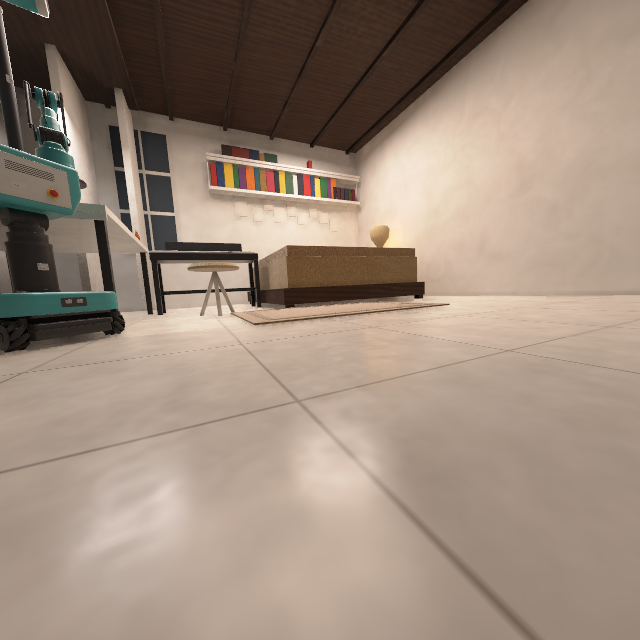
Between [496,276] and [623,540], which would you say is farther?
[496,276]

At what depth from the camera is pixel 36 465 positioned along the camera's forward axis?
31.3 centimetres

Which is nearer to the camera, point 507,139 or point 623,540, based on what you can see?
point 623,540

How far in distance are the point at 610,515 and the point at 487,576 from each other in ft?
0.419

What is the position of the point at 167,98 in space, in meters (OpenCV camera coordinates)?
(-2.124, -3.086, 3.692)

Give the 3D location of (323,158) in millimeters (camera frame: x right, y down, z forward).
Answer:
(70, -3225, 5293)

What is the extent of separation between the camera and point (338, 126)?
4.635m

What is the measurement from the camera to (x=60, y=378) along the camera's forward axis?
0.670 meters

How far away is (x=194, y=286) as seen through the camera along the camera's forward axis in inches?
176.74

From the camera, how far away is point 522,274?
2987 mm

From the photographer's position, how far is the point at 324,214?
17.628 feet

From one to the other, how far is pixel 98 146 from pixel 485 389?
5.490 metres

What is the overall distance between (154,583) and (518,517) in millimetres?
272

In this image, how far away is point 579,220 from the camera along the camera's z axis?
2.511 m

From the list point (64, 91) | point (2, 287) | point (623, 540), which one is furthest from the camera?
point (64, 91)

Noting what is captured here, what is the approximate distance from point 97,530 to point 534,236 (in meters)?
3.777

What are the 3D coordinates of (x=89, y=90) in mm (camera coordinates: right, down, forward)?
(-2872, -2860, 3303)

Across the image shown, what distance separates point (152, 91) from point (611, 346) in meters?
5.311

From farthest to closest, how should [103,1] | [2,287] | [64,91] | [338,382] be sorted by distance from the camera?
[64,91]
[2,287]
[103,1]
[338,382]

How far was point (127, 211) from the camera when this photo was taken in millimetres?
3984

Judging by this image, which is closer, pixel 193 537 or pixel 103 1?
pixel 193 537

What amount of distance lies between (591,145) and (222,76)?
4.175 m

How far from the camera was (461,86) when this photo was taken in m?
3.410
